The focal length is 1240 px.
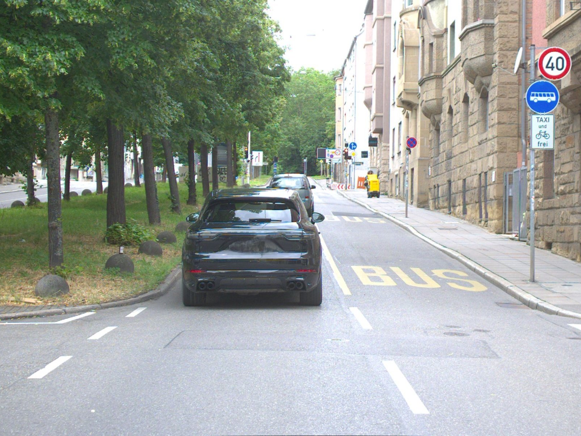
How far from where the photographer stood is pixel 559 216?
29510 mm

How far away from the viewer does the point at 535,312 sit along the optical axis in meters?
19.0

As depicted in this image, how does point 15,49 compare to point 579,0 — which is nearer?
point 15,49

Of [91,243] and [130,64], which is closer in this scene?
[130,64]

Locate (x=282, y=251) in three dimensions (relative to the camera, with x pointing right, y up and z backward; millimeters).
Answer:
(-106, -438, -16257)

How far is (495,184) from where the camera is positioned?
39342mm

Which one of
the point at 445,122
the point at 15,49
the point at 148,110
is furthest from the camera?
the point at 445,122

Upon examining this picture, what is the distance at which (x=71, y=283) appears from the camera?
57.9 ft

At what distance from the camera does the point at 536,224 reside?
3381 cm

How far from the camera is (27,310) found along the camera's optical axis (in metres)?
17.0

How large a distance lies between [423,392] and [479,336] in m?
4.81

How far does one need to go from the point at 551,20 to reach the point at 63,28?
1588 cm

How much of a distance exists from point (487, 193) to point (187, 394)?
32194 millimetres

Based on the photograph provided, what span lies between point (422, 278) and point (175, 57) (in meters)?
6.69

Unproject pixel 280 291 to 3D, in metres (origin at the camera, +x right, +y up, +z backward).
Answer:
(-0.14, -0.97, -16.60)

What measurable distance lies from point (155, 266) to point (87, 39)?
485cm

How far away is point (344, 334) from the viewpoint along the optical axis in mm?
14195

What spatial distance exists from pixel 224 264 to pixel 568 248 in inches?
557

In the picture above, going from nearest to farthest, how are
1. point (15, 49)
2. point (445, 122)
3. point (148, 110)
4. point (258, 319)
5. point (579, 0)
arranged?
1. point (258, 319)
2. point (15, 49)
3. point (148, 110)
4. point (579, 0)
5. point (445, 122)

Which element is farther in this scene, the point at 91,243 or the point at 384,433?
the point at 91,243

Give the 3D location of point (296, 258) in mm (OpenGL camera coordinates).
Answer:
(85, -532, -16501)

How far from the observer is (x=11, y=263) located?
20.4 m

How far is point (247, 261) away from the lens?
54.0 ft
